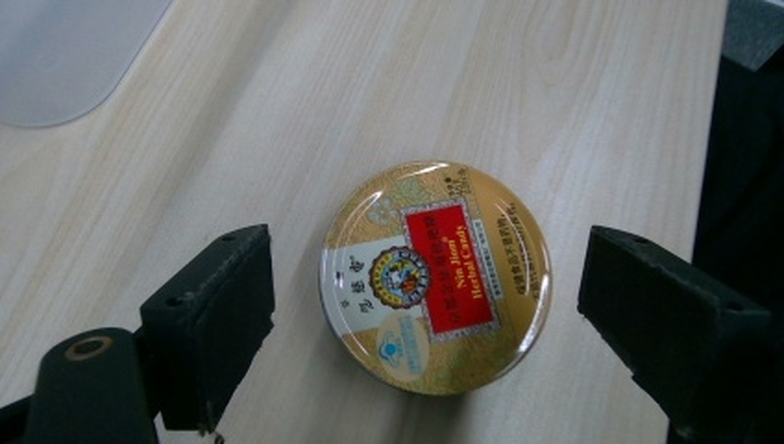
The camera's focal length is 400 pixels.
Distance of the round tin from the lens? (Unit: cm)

about 11.8 centimetres

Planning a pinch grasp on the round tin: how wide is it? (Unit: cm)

about 6.8 centimetres

